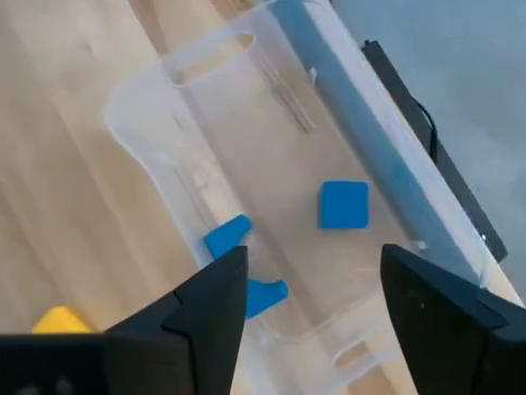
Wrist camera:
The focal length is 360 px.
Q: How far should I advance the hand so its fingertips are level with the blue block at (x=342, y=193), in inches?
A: 4.8
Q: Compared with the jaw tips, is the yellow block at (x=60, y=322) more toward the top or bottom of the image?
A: bottom
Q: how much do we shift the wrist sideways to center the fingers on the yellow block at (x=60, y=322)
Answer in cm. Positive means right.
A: -16.3
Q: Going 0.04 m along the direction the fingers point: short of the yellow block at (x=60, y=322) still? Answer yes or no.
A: yes
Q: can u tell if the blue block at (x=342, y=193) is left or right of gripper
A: right
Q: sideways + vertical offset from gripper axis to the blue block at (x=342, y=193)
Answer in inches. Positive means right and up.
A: 1.0, -0.9
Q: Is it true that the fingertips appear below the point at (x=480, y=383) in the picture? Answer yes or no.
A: no
